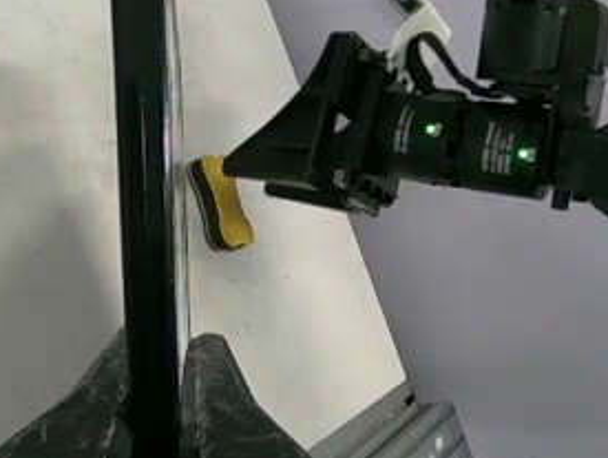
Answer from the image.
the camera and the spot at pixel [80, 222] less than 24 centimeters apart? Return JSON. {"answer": false}
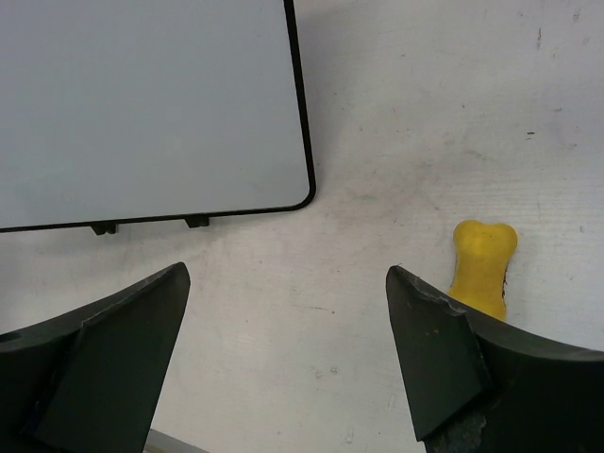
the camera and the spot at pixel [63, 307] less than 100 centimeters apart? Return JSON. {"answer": true}
